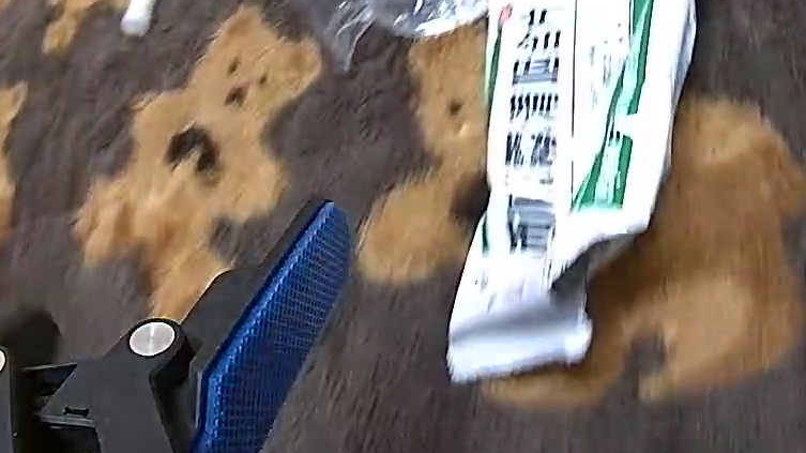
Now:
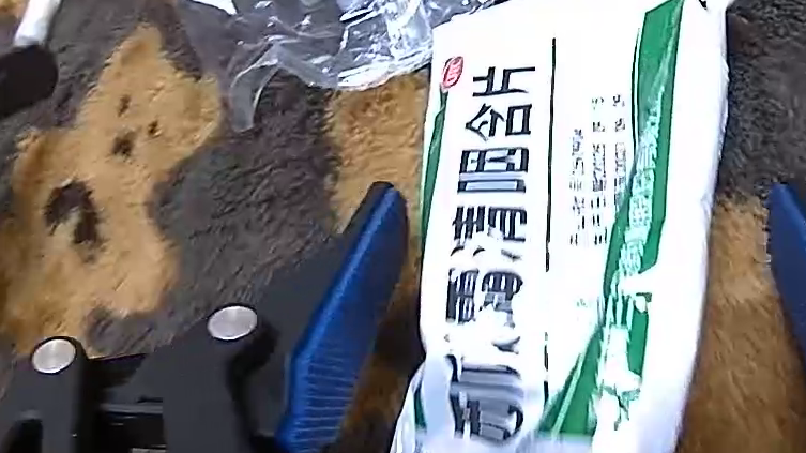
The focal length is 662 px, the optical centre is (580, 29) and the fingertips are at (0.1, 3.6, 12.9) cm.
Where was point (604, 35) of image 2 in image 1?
out of view
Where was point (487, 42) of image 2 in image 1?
out of view
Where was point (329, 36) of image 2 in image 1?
[407, 0]
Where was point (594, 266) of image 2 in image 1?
[601, 118]
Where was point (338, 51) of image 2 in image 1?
[415, 10]
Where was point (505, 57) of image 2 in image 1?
[542, 2]
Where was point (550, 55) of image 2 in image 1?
[573, 1]
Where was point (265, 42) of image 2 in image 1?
[362, 3]
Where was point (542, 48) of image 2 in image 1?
out of view
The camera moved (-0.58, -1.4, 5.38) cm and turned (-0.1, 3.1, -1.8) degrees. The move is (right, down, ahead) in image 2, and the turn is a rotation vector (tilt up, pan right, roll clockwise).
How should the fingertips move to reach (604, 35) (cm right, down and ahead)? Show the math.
Match in image 1: out of view, so can't triangulate
Estimated depth ≈ 11.8 cm
Right of the camera = (x - centre x) × depth / focal length = (604 - 580) × 11.8 / 662 = 0.4 cm
Down from the camera = (y - centre y) × depth / focal length = (35 - 29) × 11.8 / 662 = 0.1 cm
From the fingertips = (right, down, depth) - fingertips = (0.4, 0.1, 11.8) - (0.1, 3.6, 12.9) = (0.3, -3.5, -1.1) cm
Between the fingers? no
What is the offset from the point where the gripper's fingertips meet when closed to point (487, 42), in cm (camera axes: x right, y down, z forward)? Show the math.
Match in image 1: out of view, so can't triangulate
Estimated depth ≈ 12.8 cm
Right of the camera = (x - centre x) × depth / focal length = (487 - 580) × 12.8 / 662 = -1.8 cm
Down from the camera = (y - centre y) × depth / focal length = (42 - 29) × 12.8 / 662 = 0.3 cm
From the fingertips = (right, down, depth) - fingertips = (-1.8, 0.3, 12.8) - (0.1, 3.6, 12.9) = (-1.9, -3.3, -0.1) cm
Between the fingers? no
